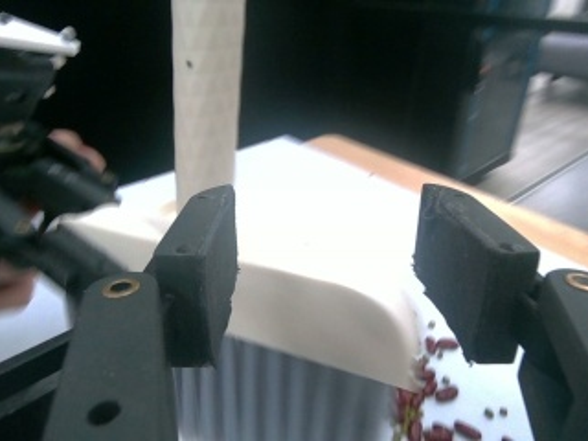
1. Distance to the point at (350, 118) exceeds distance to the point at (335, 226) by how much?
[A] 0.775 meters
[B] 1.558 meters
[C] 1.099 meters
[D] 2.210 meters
C
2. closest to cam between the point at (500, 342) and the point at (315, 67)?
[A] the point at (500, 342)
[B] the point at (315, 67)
A
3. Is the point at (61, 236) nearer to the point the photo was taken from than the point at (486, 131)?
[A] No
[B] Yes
B
